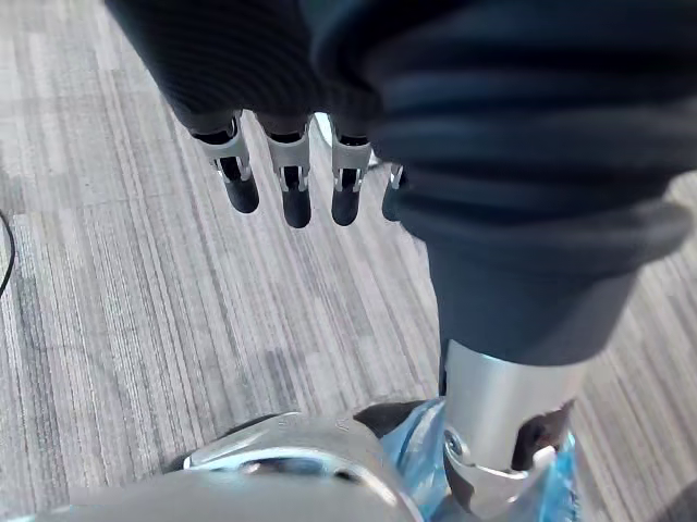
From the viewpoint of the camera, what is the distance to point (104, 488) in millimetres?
413

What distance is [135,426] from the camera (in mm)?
442

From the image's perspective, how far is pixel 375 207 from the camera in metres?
0.669

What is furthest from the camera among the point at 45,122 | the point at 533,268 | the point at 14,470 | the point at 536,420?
the point at 45,122

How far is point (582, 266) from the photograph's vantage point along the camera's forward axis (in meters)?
0.065

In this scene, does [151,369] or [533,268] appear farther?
[151,369]

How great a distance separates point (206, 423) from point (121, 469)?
0.352 feet

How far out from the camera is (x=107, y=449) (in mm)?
425

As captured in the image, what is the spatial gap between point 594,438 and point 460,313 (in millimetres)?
801

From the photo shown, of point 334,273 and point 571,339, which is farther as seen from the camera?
point 334,273

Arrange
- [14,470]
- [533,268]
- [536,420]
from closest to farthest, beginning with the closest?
[533,268]
[536,420]
[14,470]

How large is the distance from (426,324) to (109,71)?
73.1 cm

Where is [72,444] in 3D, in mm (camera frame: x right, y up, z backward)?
(-361, -219, -415)

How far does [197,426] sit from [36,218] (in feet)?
1.258

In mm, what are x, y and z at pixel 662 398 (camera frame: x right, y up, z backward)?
(702, -294, -758)

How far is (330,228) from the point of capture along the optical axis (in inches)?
24.51

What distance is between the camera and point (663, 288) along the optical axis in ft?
2.859

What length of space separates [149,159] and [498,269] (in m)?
0.648

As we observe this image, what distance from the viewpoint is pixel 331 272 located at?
1.954 feet

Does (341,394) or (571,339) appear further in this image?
(341,394)

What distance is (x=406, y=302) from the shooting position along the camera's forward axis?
2.047 ft

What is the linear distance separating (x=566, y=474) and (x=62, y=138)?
0.831 meters

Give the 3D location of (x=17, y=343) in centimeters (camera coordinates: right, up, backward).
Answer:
(-44.4, -9.4, -42.8)
